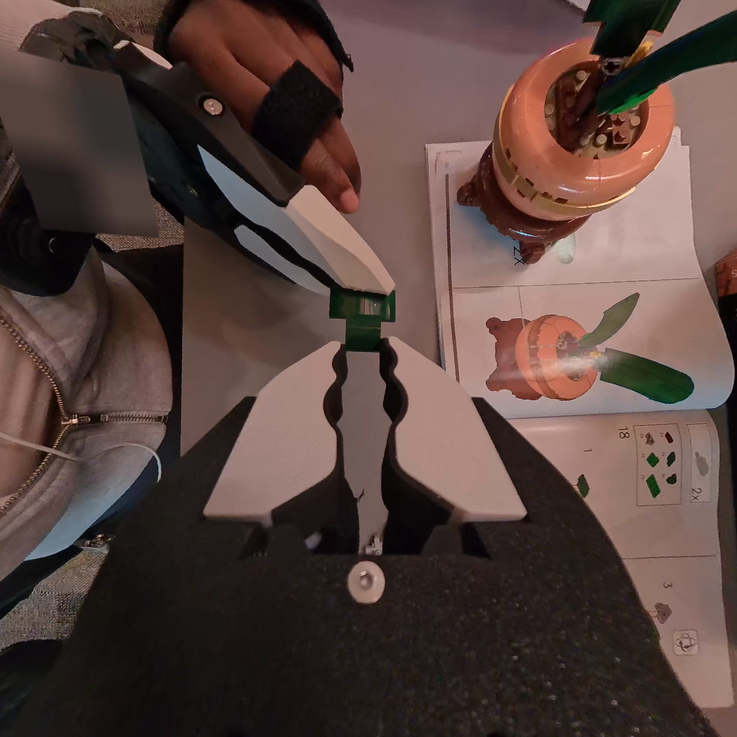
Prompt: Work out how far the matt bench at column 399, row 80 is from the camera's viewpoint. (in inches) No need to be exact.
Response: Around 9 in.

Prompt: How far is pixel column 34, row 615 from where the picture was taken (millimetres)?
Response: Roughly 918 mm.

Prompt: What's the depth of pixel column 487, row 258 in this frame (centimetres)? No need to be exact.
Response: About 22 cm from the camera.

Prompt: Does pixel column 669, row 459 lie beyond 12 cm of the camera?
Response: Yes.

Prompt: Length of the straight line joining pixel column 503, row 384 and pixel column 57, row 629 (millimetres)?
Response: ~1453 mm

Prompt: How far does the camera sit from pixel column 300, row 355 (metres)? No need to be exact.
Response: Somewhere near 0.22 m.

